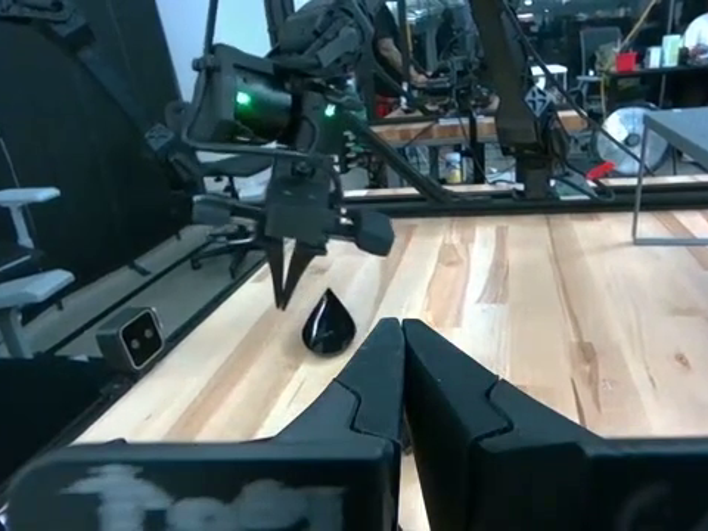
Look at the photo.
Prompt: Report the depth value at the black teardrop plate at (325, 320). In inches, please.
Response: Maybe 16.9 in.

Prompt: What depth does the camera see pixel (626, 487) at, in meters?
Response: It's about 0.034 m away.

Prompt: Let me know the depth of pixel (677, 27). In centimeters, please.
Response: Roughly 312.8 cm from the viewpoint.

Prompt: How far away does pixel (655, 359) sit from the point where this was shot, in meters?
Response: Approximately 0.362 m.

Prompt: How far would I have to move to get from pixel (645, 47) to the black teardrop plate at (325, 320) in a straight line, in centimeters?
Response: I'd say 375.9 cm.

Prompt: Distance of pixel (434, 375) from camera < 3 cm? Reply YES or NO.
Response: NO

